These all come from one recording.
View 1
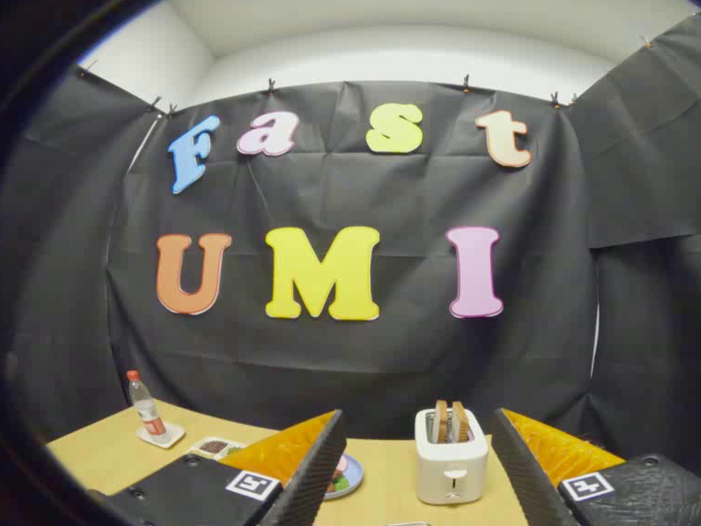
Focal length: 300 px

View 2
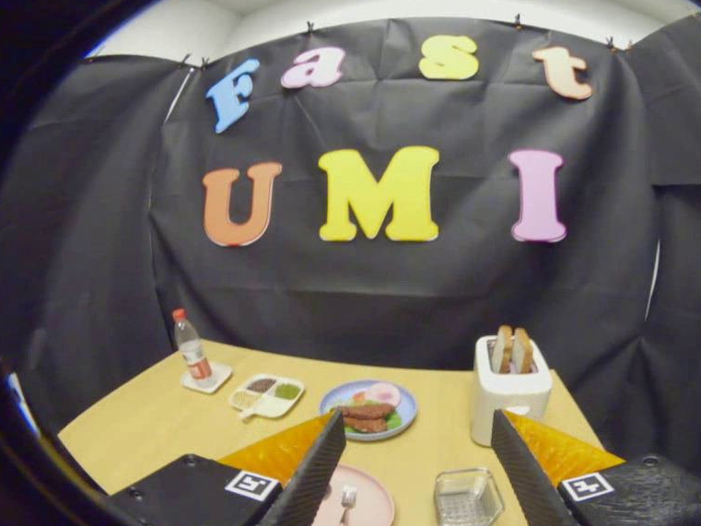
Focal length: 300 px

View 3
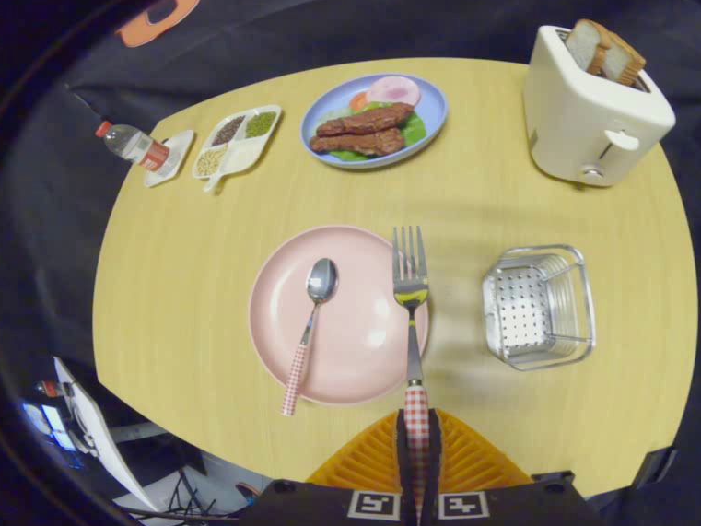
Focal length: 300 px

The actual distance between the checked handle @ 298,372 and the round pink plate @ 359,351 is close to 7.2cm.
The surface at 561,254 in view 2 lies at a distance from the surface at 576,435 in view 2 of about 56.4cm.
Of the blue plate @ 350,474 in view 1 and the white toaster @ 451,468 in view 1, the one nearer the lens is the white toaster.
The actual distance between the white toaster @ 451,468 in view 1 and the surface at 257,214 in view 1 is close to 91.3cm.
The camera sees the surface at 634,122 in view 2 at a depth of 48.9cm.
